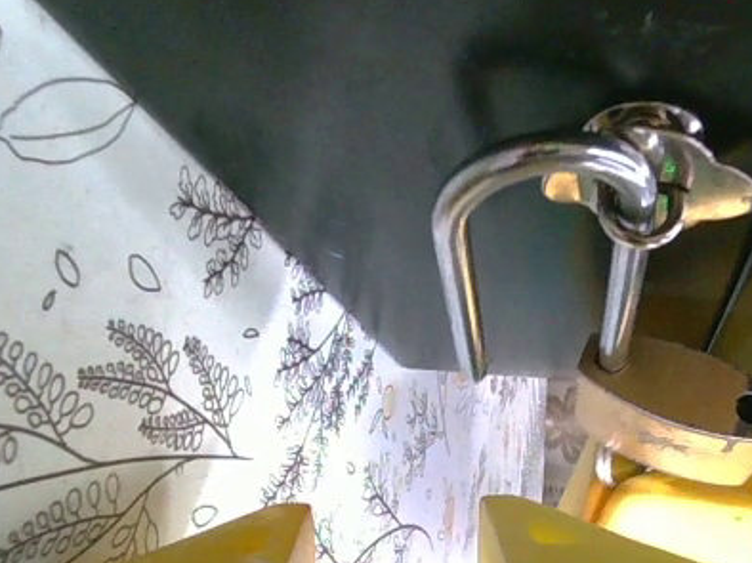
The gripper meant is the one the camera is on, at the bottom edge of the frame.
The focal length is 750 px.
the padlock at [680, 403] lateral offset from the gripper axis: right 1.8 inches
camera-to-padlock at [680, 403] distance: 4.6 inches
